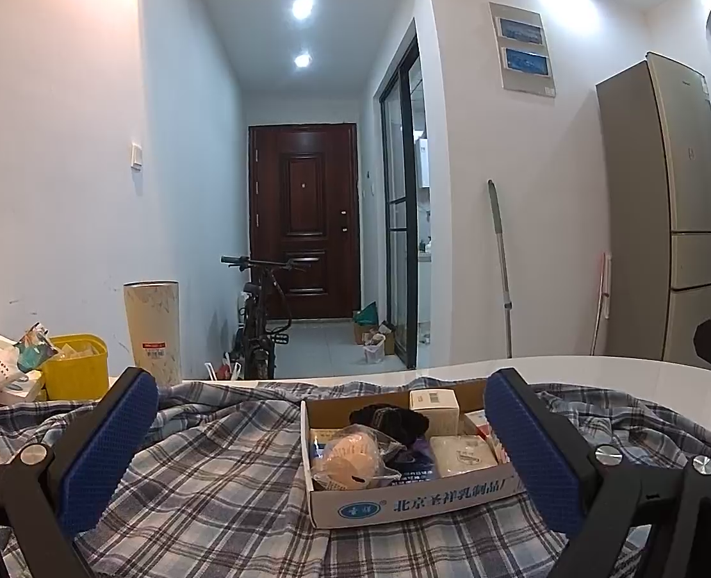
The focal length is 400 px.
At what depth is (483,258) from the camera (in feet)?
5.490

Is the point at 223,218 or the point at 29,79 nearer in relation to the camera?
the point at 29,79

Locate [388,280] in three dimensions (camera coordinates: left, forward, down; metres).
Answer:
(-0.280, 3.343, -0.072)

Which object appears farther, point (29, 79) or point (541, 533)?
point (29, 79)

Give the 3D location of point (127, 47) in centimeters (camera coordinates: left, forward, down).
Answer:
(78.6, 101.2, -83.8)

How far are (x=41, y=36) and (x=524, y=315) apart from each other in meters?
2.044

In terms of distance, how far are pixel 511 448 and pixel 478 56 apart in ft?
6.333

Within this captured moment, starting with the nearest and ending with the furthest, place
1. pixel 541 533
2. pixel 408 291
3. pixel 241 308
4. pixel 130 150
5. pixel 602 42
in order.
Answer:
pixel 541 533
pixel 130 150
pixel 602 42
pixel 408 291
pixel 241 308

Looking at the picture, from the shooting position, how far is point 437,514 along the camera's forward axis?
0.278 metres

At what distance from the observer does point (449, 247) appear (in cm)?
168.6

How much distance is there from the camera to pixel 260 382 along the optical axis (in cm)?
59.6

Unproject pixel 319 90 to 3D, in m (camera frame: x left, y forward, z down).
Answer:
(0.345, 3.731, -2.063)

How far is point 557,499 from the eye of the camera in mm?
71

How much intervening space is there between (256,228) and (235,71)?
1718mm

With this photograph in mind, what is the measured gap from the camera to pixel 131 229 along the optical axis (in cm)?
123.6

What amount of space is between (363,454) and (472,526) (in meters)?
0.109

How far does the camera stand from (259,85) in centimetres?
346.6

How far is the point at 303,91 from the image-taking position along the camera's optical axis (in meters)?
3.719

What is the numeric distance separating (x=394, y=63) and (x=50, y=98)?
238.5cm

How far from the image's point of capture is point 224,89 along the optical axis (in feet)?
8.765

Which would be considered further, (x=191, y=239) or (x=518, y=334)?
(x=191, y=239)

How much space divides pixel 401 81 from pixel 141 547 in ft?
9.639

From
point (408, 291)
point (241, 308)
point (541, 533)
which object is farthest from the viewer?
point (241, 308)
